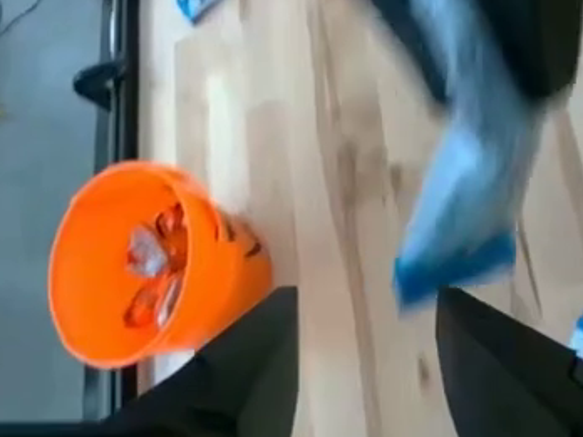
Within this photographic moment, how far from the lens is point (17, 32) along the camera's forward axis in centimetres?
248.9

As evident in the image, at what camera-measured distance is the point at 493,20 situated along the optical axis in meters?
0.079

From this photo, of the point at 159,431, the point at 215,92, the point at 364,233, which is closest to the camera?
the point at 159,431

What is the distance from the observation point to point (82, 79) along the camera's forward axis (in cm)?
60.4

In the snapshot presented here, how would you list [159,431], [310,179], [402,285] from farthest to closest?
[310,179] > [402,285] > [159,431]

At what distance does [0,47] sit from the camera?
100.10 inches

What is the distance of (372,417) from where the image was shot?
1.259 feet

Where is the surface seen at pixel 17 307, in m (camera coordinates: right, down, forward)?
(-1.016, 0.330, 2.067)

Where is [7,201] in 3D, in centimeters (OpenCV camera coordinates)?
(-114.4, -6.8, 224.4)

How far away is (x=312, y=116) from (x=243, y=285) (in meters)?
0.158

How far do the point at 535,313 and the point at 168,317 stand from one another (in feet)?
0.817

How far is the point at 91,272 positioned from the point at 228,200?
13.2cm

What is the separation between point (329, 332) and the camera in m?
0.417

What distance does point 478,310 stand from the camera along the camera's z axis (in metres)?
0.092

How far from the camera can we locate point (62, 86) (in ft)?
7.256

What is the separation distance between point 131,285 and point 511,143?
0.416 meters

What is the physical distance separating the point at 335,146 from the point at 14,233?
205.5cm

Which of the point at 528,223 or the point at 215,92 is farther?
the point at 215,92

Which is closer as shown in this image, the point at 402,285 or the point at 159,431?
the point at 159,431

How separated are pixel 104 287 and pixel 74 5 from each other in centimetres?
220.8

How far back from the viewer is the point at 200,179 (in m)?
0.525

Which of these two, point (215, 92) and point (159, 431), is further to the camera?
point (215, 92)

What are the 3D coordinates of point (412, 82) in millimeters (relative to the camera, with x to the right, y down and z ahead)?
(96, -107, 423)
